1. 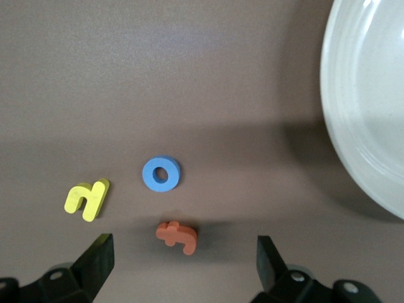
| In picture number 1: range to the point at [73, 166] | 18 centimeters |
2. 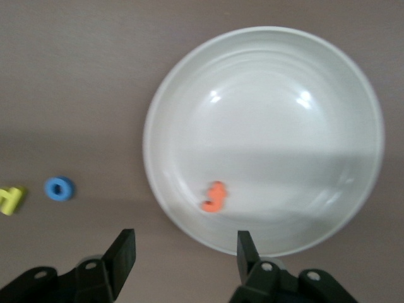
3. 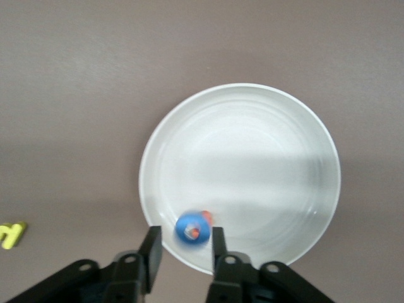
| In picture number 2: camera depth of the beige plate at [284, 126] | 22 centimeters |
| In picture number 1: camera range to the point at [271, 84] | 15 centimeters |
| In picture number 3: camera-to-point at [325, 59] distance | 25 centimeters |
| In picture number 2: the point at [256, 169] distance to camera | 23 centimeters |
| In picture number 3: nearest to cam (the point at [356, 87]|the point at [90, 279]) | The point at [90, 279] |
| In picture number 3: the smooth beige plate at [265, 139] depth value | 25 centimeters |
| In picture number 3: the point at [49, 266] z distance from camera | 28 centimeters |
